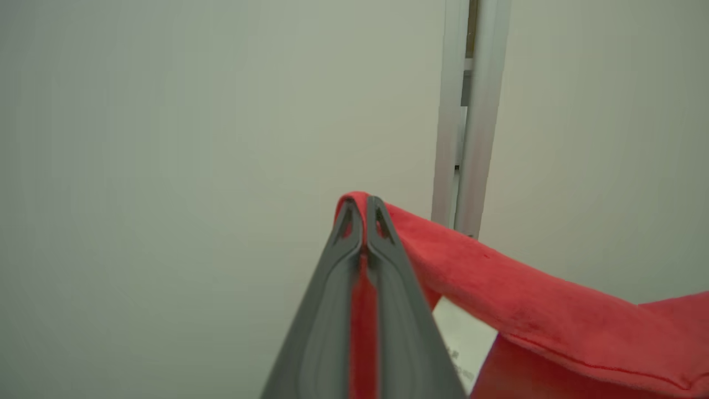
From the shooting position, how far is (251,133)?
340 mm

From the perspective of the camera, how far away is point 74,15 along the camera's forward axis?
280 millimetres

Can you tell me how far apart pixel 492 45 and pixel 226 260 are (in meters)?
0.464

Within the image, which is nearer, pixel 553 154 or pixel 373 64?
pixel 373 64

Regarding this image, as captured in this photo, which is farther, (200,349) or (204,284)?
(200,349)

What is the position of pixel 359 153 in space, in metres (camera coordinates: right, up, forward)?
(0.007, 0.049, 0.359)

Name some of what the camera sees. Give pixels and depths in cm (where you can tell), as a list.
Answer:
- pale wall (167, 166): 34.6 cm
- garment (554, 316)
- post (471, 110): 35.1 cm
- white label (462, 343)

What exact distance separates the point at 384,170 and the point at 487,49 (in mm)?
197

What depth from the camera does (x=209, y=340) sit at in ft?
1.461

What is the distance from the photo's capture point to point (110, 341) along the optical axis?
0.434 meters

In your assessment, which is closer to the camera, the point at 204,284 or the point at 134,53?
the point at 134,53

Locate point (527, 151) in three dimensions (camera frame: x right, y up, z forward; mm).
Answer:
(244, 55, 376)

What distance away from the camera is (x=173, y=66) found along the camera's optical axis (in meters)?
0.308

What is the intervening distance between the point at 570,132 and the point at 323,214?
0.367 meters

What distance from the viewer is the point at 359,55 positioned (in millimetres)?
319

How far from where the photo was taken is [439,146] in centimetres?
36.4

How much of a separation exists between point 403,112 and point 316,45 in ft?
0.430

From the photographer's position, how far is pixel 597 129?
37.2cm
